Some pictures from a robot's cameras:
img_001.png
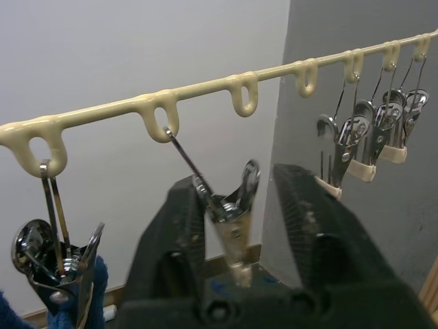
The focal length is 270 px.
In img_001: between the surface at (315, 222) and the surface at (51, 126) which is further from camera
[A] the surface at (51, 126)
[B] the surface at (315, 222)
A
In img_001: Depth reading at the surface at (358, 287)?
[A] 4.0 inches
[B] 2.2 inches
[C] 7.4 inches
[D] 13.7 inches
B
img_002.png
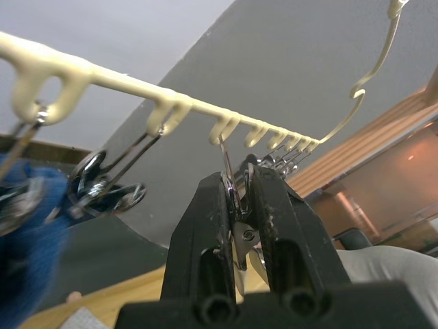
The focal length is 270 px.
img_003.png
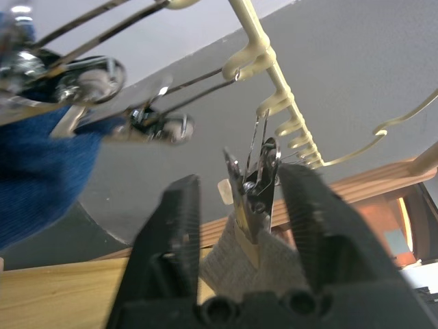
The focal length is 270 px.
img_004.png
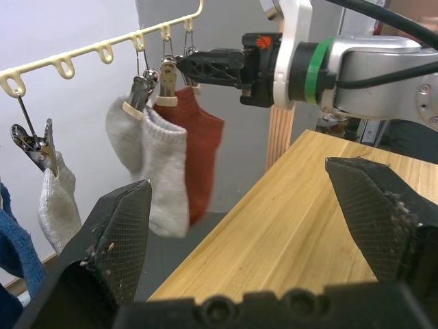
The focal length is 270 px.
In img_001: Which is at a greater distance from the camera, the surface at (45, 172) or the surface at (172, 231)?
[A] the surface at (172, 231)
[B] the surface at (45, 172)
B
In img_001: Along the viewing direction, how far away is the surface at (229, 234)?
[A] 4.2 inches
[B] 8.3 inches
A
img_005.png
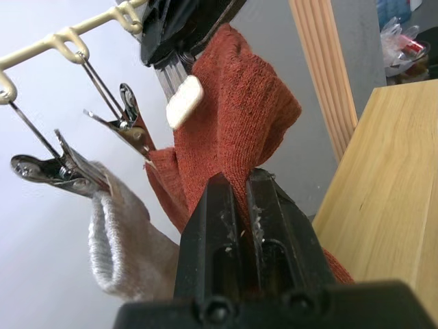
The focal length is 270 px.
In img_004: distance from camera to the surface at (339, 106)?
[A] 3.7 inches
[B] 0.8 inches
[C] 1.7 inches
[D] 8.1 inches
D
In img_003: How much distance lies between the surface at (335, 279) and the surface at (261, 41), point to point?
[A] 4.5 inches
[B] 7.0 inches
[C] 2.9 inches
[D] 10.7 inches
A
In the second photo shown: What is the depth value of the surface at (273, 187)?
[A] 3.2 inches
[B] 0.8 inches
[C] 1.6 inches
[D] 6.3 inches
A
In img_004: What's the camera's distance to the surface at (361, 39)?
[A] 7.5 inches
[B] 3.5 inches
A
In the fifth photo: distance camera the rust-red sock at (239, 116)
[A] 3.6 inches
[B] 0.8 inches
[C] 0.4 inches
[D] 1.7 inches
A
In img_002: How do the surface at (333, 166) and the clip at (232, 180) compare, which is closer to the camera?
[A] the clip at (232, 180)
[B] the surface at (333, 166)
A
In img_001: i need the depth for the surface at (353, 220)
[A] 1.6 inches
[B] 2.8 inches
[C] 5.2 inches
B
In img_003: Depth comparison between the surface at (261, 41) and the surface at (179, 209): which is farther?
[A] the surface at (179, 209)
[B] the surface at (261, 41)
B
